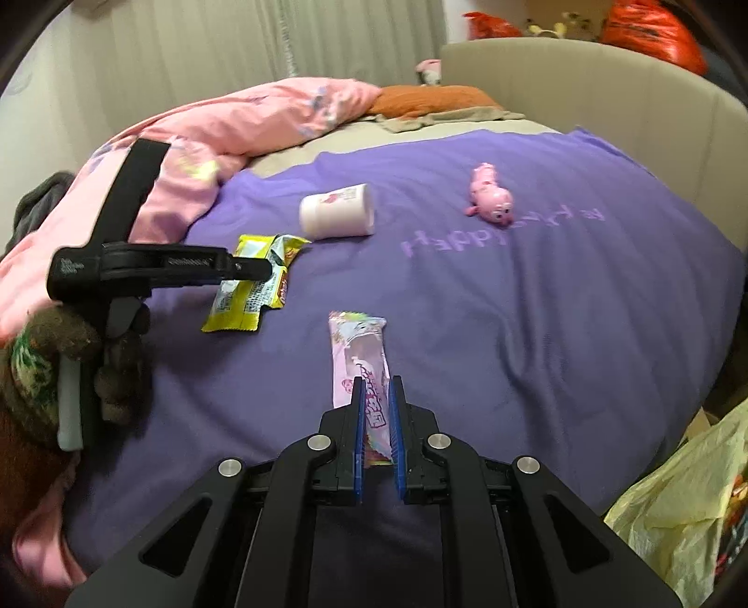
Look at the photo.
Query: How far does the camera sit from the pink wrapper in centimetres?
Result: about 16.4 cm
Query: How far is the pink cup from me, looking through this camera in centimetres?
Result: about 26.5 cm
